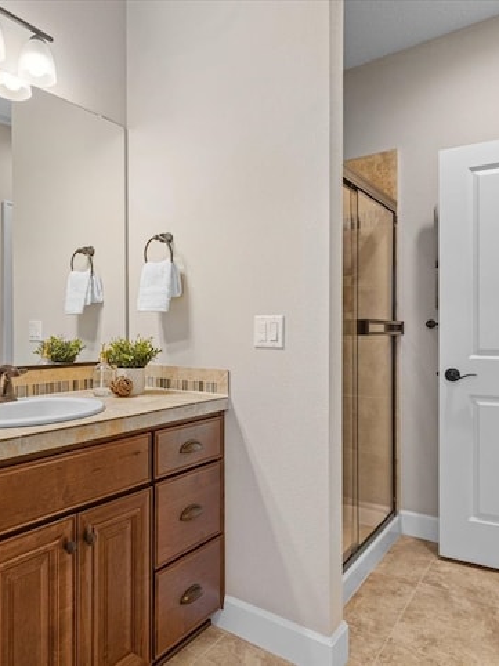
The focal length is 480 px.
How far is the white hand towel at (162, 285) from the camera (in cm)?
193.1
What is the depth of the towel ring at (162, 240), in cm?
201.2
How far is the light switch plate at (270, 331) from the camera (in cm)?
172.0
